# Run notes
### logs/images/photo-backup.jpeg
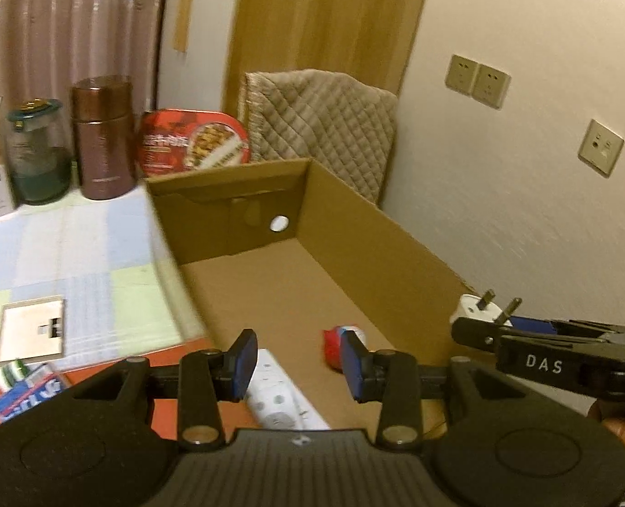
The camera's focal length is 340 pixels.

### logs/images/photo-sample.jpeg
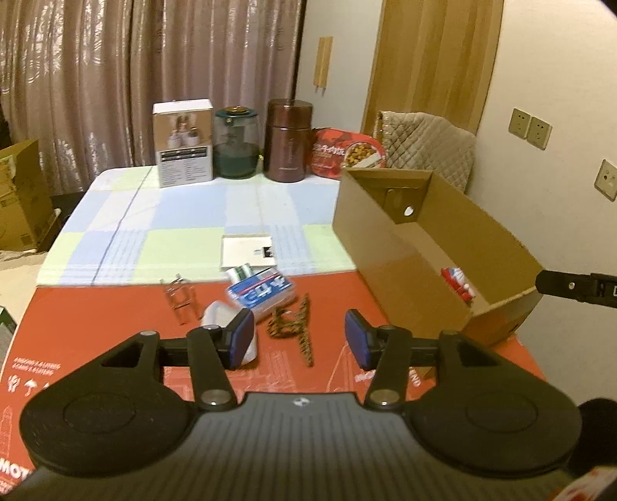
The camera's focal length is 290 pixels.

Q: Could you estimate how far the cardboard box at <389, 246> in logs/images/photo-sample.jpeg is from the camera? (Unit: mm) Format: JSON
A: {"result_mm": 365}
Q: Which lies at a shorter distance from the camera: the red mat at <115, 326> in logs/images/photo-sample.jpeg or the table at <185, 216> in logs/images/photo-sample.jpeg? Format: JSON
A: {"result": "red mat"}
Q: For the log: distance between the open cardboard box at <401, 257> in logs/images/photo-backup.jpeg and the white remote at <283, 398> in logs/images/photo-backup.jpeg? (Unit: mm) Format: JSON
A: {"result_mm": 178}
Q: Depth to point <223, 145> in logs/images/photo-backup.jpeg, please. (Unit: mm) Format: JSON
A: {"result_mm": 544}
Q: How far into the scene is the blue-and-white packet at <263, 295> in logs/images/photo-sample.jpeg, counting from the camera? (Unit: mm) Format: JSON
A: {"result_mm": 367}
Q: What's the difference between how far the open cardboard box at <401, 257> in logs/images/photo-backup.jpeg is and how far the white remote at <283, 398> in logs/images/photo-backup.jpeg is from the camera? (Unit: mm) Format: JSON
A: {"result_mm": 62}
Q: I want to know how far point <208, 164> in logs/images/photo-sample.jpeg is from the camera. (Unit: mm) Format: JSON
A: {"result_mm": 628}
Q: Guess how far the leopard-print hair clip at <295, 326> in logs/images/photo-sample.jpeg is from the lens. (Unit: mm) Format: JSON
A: {"result_mm": 360}
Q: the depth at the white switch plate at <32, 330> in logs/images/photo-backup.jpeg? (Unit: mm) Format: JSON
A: {"result_mm": 275}
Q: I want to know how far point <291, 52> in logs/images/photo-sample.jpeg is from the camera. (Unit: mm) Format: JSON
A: {"result_mm": 1246}
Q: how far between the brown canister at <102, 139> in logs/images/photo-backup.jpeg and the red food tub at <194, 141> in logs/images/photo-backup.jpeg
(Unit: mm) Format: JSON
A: {"result_mm": 158}
